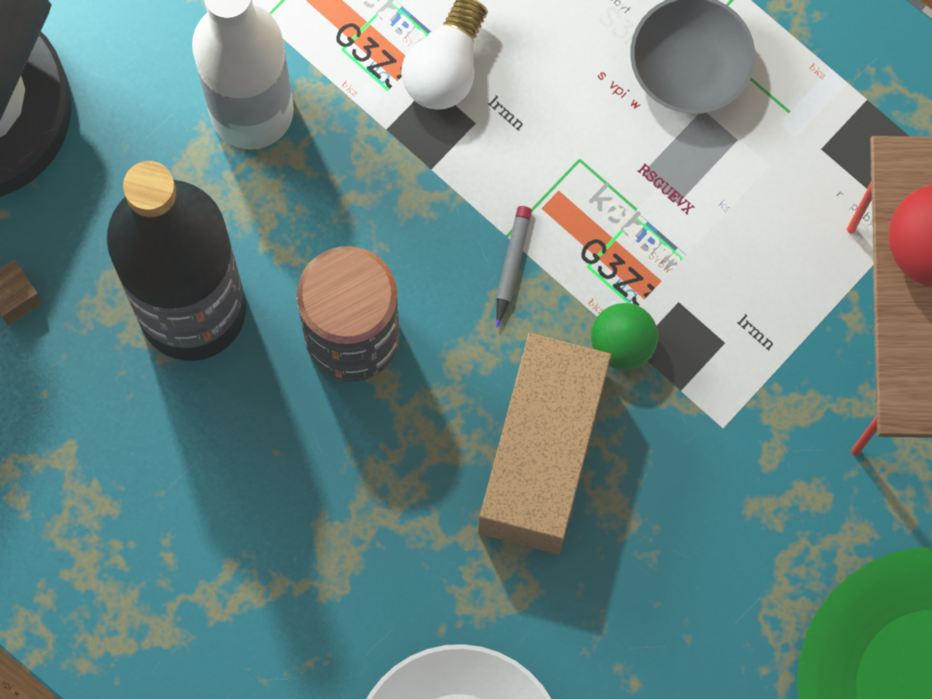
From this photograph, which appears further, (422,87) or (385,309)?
(422,87)

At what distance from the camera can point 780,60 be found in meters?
2.011

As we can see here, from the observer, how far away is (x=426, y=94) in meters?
1.962

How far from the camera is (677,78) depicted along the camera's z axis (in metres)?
2.003

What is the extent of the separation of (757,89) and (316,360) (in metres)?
0.373

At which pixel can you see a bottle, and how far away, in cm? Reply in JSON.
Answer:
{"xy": [243, 73], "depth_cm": 184.6}

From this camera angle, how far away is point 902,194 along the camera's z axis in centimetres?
182.7

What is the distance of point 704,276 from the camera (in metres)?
1.974

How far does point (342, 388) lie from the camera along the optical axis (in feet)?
6.409

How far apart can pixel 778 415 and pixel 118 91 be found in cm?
52.0

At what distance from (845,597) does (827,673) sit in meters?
0.053

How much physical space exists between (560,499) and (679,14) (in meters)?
0.375

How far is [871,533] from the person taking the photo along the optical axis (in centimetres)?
193.4

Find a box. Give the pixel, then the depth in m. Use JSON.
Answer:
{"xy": [544, 443], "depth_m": 1.877}

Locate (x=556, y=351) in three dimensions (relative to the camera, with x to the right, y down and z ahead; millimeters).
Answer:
(61, 1, 1892)

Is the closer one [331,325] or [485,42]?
[331,325]

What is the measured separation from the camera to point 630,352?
6.297ft

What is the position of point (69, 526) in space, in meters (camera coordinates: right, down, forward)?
(-0.272, 0.121, 1.930)
